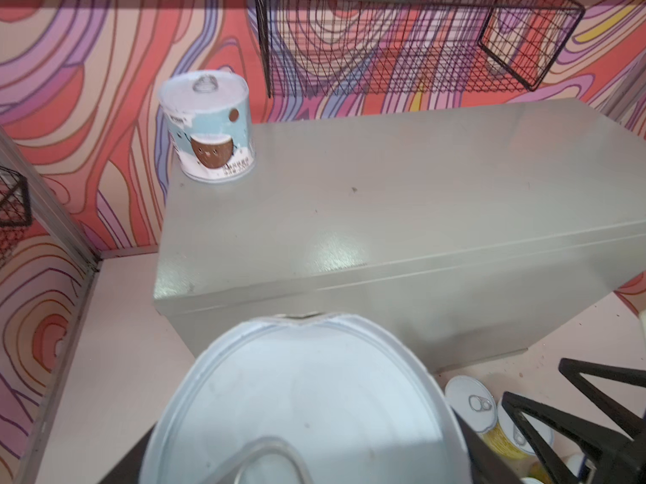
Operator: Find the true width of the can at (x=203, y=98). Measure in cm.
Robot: I'd put it at 7cm.
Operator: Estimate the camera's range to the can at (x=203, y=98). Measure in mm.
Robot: That's 232mm.
